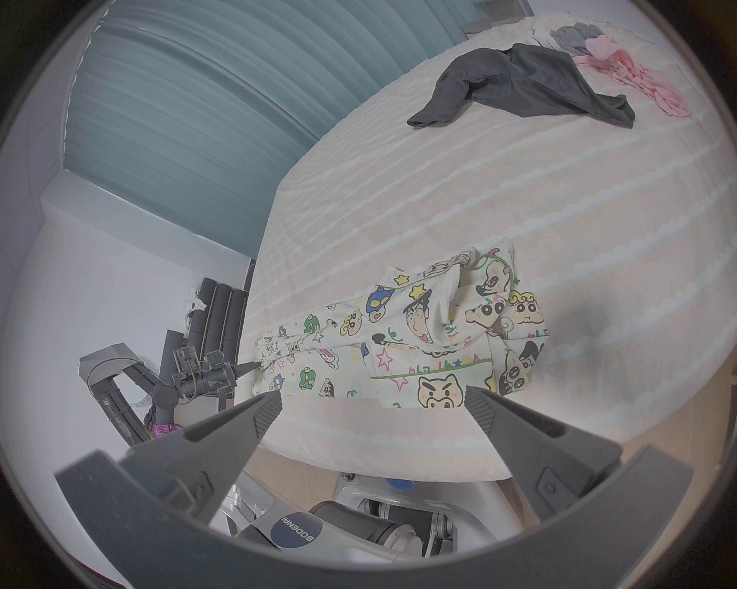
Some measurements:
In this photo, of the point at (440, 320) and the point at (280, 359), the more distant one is the point at (280, 359).
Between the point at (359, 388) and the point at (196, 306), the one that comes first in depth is the point at (359, 388).
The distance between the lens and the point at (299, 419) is 34.8 centimetres.
